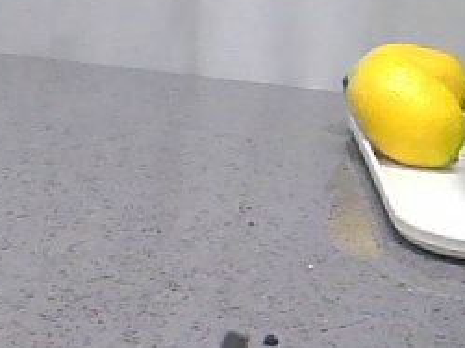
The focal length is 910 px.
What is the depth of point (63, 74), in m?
0.719
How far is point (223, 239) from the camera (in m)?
0.429
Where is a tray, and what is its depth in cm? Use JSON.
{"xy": [454, 210], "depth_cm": 50.0}
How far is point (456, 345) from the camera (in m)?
0.349
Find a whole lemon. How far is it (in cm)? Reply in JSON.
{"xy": [408, 113], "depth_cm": 54.5}
